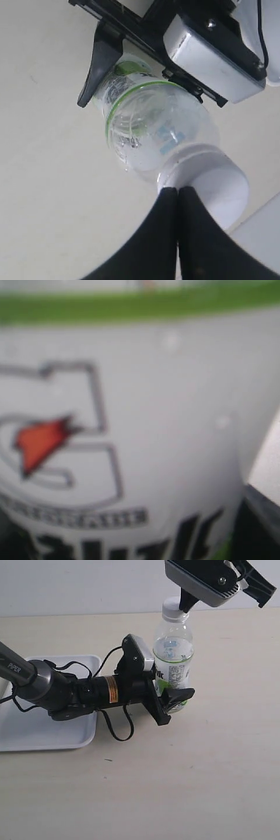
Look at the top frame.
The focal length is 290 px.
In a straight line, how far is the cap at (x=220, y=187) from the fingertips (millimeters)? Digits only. 20
